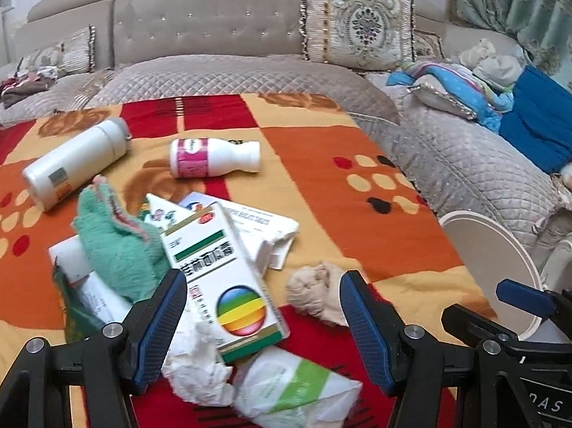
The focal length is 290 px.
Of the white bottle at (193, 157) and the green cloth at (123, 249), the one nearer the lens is the green cloth.
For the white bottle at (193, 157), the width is five centimetres.
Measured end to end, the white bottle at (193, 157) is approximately eleven centimetres.
